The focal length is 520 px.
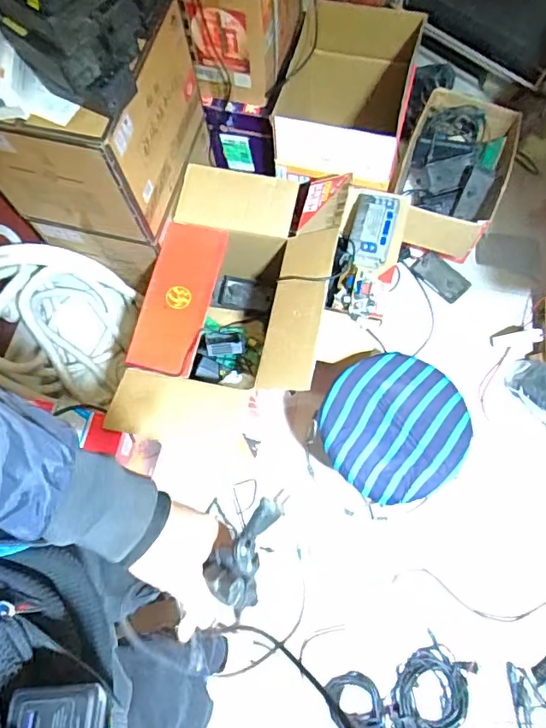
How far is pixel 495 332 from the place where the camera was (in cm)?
135.2

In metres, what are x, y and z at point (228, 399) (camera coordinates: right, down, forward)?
(-0.096, 0.076, 1.107)

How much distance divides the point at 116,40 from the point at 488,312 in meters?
1.048

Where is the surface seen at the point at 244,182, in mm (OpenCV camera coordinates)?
(-67, -428, 1223)

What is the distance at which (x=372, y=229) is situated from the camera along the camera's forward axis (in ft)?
3.682

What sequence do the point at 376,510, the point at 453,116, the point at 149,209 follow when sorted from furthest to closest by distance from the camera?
the point at 453,116, the point at 376,510, the point at 149,209

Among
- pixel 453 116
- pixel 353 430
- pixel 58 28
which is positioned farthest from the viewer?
pixel 453 116

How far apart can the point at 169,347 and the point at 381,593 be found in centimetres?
72.3

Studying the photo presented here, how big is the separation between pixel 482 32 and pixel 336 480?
1.219m

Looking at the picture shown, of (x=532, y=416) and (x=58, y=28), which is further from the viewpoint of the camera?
(x=532, y=416)

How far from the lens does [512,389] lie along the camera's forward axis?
1276 millimetres

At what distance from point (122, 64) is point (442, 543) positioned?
3.826 ft

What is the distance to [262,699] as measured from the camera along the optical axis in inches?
44.52

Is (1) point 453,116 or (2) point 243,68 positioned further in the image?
(1) point 453,116

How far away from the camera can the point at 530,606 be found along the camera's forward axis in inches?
45.04

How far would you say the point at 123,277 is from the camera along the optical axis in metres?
1.375

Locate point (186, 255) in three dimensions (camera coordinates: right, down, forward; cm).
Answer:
(-20.0, -24.9, 119.8)

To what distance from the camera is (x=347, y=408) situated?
102.2 cm

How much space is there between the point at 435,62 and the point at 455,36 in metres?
0.101

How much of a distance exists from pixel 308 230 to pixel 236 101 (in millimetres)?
384

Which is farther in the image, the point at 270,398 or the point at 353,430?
the point at 270,398

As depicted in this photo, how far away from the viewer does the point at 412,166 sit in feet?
4.800

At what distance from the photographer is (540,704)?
3.450 feet
